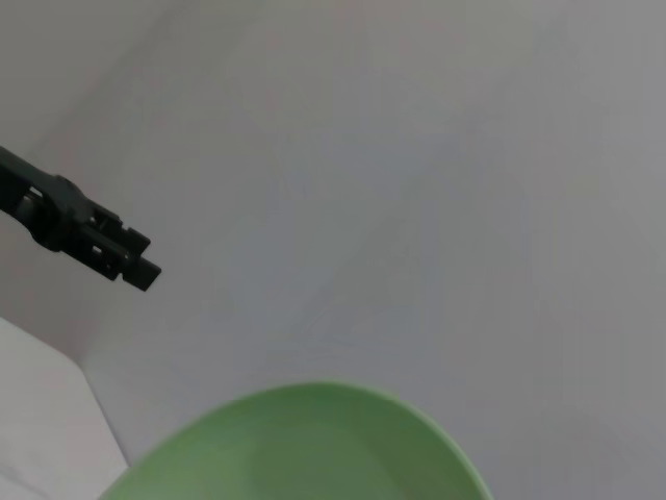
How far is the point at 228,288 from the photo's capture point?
80.3 centimetres

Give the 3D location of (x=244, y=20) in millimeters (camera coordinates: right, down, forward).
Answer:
(-155, -373, 1024)

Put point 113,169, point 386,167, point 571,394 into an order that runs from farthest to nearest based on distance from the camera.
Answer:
point 113,169 → point 386,167 → point 571,394

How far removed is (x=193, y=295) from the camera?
0.830 m

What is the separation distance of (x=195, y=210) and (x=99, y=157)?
28.5 cm

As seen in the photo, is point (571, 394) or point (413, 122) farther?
point (413, 122)

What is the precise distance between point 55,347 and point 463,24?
725 millimetres

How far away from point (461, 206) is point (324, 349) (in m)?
0.213

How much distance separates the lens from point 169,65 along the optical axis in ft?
3.534

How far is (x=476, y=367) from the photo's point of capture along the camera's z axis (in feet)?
1.887

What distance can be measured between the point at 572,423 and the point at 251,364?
349 mm

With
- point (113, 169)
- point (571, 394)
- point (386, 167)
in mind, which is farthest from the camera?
point (113, 169)

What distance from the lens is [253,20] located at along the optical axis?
1.011 metres

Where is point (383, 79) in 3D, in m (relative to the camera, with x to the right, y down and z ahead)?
(0.056, -0.221, 0.813)

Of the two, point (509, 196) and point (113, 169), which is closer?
point (509, 196)

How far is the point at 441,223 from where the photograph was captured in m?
0.680

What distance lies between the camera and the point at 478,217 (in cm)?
66.2

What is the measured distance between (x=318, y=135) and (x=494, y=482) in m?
0.486

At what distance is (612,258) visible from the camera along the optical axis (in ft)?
1.899

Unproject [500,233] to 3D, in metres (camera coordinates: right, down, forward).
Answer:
(0.162, -0.018, 0.642)

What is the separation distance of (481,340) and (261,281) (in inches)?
11.74

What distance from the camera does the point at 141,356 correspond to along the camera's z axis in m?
0.822
